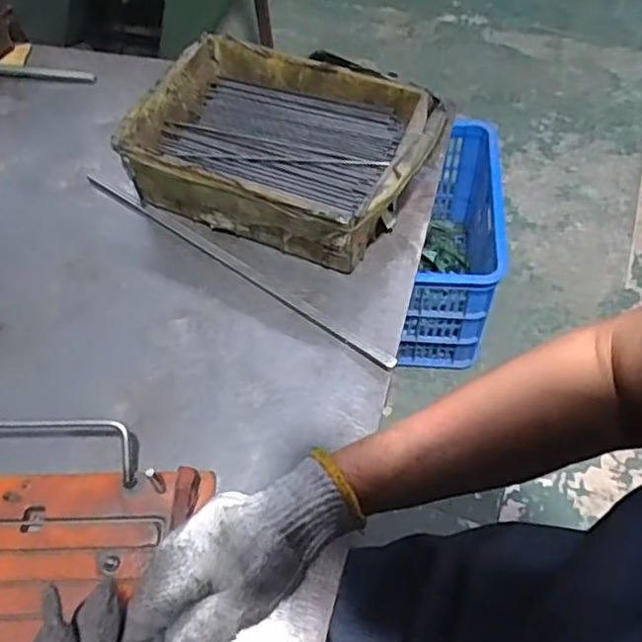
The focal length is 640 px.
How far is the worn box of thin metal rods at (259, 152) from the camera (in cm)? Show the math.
Opposite edges: (123, 118), (396, 215)
True size ≈ 27.0 cm
Size in the image = sqrt((396 - 123)^2 + (215 - 118)^2) = 290 px
Distance from the camera = focal length * true size / size in the image = 640 * 27.0 / 290 = 59.6 cm
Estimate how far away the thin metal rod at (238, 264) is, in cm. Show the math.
Opposite edges: (89, 174), (395, 366)
True size ≈ 32.3 cm
Size in the image = sqrt((395 - 89)^2 + (366 - 174)^2) = 361 px
Distance from the camera = focal length * true size / size in the image = 640 * 32.3 / 361 = 57.3 cm
